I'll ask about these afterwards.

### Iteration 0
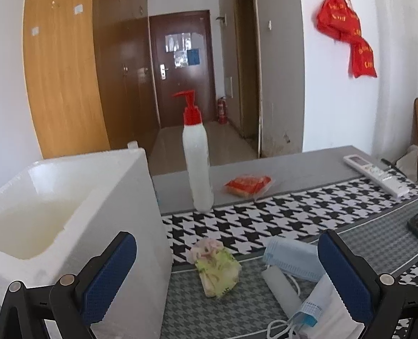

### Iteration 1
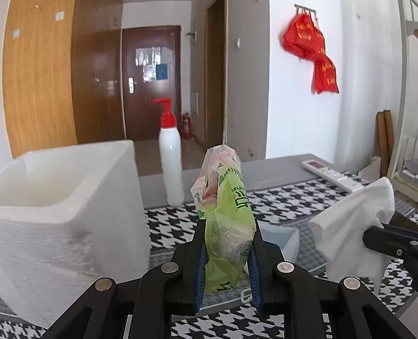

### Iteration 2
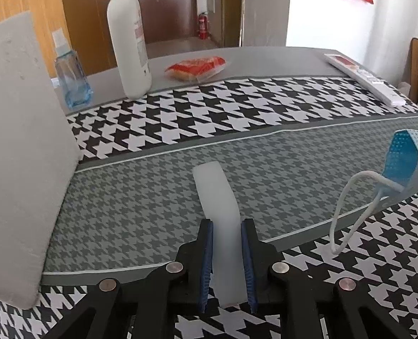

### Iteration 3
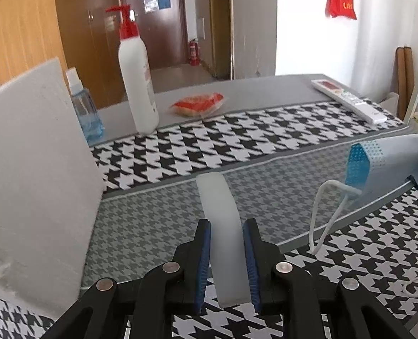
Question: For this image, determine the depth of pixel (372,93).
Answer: 1.51 m, roughly.

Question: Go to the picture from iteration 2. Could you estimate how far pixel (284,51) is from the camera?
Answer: 0.39 m, roughly.

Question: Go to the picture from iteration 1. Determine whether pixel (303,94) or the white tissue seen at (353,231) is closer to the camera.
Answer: The white tissue seen at (353,231) is nearer the lens.

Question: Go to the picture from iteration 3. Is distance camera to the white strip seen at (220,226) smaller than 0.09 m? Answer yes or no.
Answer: no

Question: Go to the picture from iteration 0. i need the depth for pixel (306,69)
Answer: 1.15 m, roughly.

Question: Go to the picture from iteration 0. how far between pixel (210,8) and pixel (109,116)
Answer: Looks like 2.97 m.

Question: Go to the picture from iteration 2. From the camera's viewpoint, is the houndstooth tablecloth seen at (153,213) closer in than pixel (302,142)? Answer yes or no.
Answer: yes

